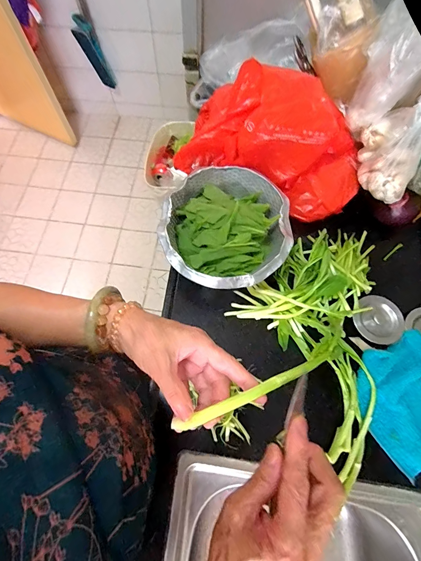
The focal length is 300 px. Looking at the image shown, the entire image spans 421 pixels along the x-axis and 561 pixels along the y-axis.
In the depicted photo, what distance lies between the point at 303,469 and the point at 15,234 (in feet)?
5.932

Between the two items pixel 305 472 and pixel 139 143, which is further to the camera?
pixel 139 143

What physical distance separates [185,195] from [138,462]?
0.454 metres

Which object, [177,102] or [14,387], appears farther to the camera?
[177,102]

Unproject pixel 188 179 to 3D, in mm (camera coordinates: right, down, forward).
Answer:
(-45, -199, 563)

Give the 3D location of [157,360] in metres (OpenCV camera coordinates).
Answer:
(-0.053, 0.077, 0.290)

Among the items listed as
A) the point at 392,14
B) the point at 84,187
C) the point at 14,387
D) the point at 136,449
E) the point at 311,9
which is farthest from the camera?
the point at 84,187

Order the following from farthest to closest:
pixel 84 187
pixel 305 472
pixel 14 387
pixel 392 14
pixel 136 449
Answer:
1. pixel 84 187
2. pixel 392 14
3. pixel 136 449
4. pixel 305 472
5. pixel 14 387

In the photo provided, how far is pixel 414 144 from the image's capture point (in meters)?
0.489

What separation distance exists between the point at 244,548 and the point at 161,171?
81.6cm

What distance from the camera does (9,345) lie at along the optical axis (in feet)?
0.712

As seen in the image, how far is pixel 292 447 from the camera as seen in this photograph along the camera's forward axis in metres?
0.246

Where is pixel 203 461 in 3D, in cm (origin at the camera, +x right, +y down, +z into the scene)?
(-1.4, 28.9, 49.2)

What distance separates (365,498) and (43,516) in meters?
0.504

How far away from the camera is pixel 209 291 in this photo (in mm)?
575

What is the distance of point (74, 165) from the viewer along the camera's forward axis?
166.9cm

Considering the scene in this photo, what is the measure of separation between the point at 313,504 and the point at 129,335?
20.9cm

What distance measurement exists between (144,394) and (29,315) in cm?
27.1

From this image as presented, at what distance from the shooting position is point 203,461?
491 millimetres

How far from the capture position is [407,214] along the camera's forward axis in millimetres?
583

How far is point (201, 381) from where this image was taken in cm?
32.5

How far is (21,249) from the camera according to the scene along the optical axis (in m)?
1.543
